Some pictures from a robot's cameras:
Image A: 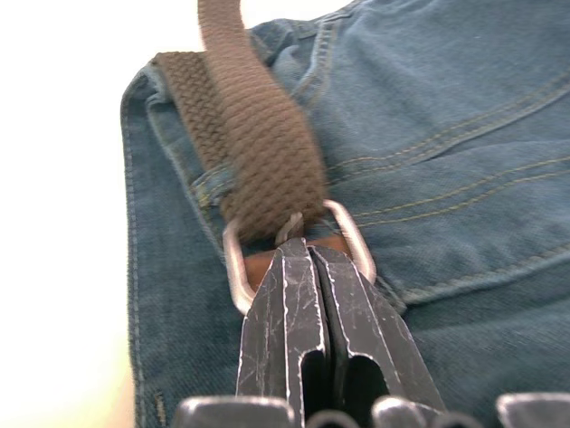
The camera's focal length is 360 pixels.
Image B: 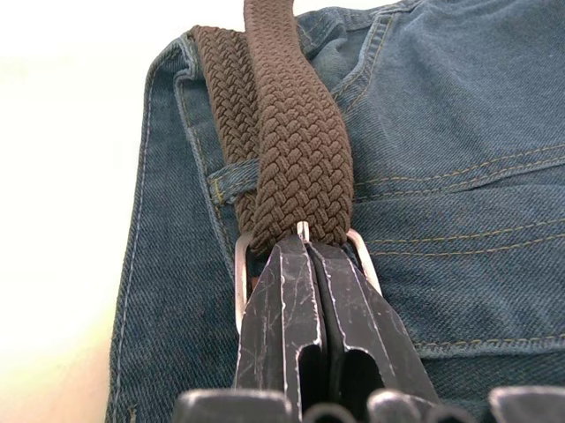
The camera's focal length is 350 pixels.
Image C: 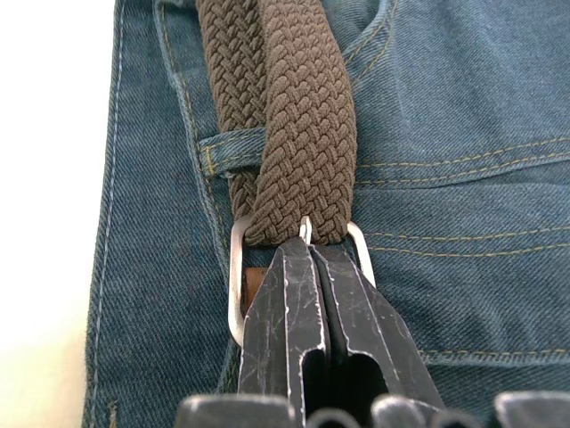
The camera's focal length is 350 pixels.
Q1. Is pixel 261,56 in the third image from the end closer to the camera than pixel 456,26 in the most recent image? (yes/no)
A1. no

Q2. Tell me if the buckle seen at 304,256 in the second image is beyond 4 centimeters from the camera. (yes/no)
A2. yes

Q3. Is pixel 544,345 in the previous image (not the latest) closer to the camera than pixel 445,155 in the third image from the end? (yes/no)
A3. yes

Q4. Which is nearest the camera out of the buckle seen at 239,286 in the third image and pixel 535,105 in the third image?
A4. the buckle seen at 239,286 in the third image

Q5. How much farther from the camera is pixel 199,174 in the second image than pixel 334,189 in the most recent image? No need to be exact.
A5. 4 centimeters

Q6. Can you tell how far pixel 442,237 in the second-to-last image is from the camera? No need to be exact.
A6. 11 centimeters

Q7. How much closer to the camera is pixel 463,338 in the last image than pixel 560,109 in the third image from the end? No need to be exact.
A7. 7 centimeters

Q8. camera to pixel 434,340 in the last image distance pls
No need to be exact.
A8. 10 centimeters

